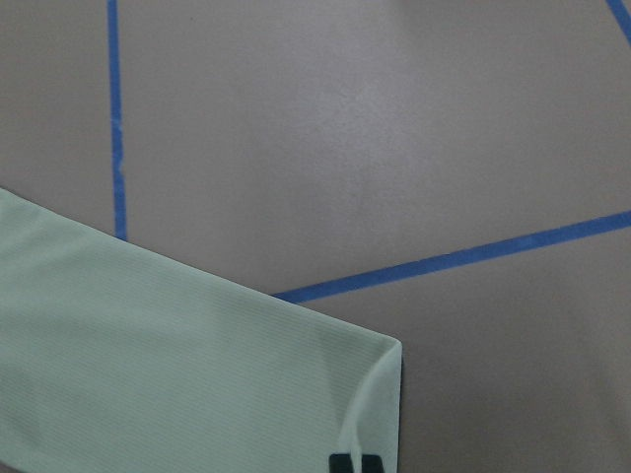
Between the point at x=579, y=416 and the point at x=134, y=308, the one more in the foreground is the point at x=579, y=416.
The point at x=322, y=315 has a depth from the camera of 30.5 cm.
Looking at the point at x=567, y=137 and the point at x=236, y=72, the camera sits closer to the point at x=567, y=137.
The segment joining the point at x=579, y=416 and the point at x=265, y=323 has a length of 19.8 cm.
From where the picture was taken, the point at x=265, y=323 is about 31.1 cm away.
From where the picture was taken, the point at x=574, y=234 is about 29.4 cm away.
